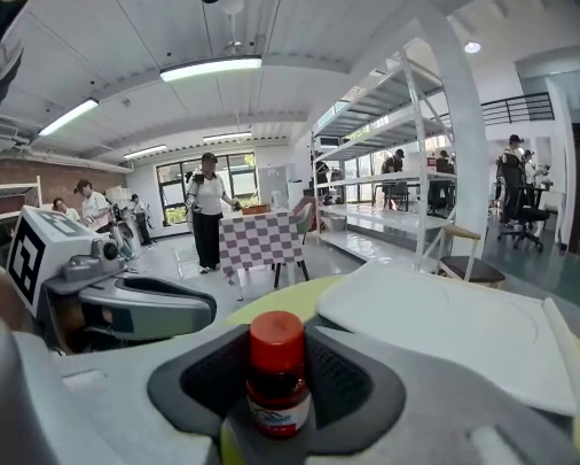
Prompt: Can you see whether point (x=379, y=272) or point (x=313, y=100) is farther from the camera?
Response: point (x=313, y=100)

Prompt: camera distance: point (x=385, y=237) less than point (x=255, y=119)?
Response: Yes

Prompt: How much extra depth does point (x=279, y=97) have over point (x=430, y=258) (m)?
Response: 1.38

Prompt: distance from point (x=379, y=272) to point (x=430, y=258) (m)?
Response: 1.88

Prompt: How far would I have to move to get from point (x=279, y=97) to point (x=385, y=237) in a straight line (m)?
Response: 3.16

Prompt: What's the depth of point (x=174, y=181) in this frame (m)?
Response: 4.78

Prompt: How far from point (x=174, y=181) is point (x=255, y=119) (m)?
Response: 3.26

